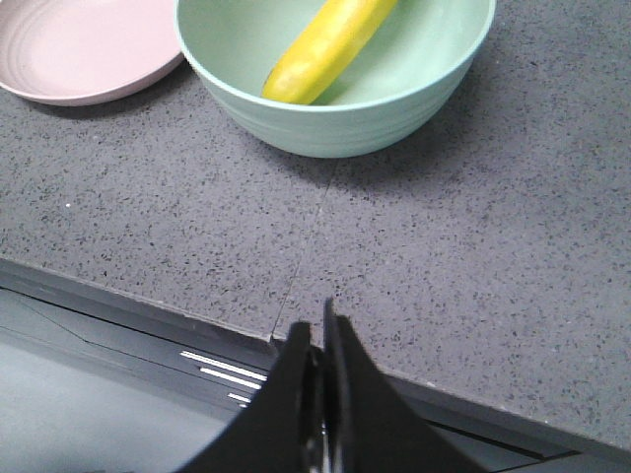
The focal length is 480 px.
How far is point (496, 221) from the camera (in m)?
0.321
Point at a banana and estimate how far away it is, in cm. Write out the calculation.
Position in the image: (325, 50)
Endpoints: (306, 29), (349, 64)
Span in the image = √((349 − 306)² + (64 − 29)²) = 55 px
True span ≈ 3.9 cm
Depth = focal length × true span ÷ span in the image = 480 × 3.9 ÷ 55 = 34.0 cm
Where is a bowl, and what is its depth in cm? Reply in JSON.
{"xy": [335, 109], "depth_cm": 25.0}
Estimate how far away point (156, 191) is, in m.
0.350
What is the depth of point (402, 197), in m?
0.334
